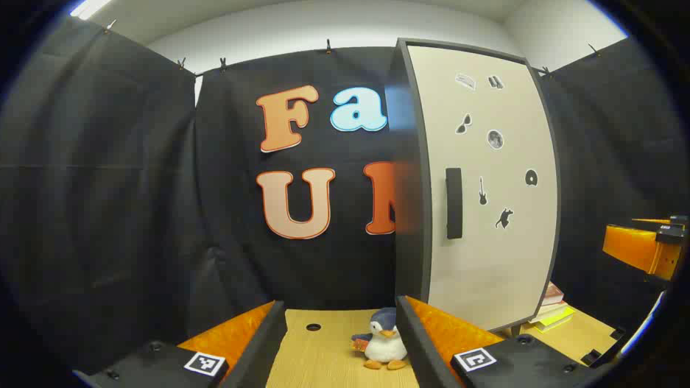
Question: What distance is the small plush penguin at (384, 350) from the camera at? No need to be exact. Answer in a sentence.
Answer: The depth of the small plush penguin at (384, 350) is 20 inches.

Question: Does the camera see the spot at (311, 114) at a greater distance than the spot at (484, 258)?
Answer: Yes.

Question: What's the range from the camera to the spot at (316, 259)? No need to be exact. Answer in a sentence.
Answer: Judging by eye, the spot at (316, 259) is 37 inches from the camera.

